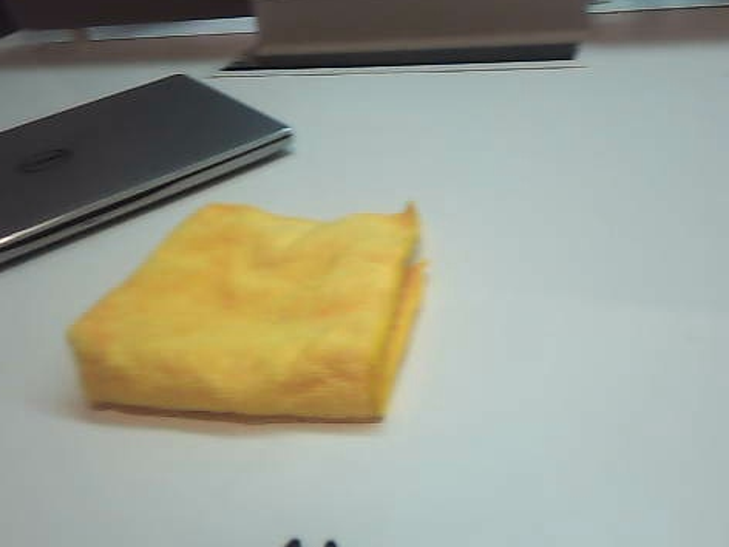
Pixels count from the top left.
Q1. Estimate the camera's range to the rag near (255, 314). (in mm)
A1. 346

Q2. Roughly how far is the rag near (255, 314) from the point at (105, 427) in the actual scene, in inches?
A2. 3.3

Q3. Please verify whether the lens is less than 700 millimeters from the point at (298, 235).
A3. Yes

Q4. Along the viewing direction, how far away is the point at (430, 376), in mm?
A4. 313

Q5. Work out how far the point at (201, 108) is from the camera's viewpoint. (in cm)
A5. 61.4

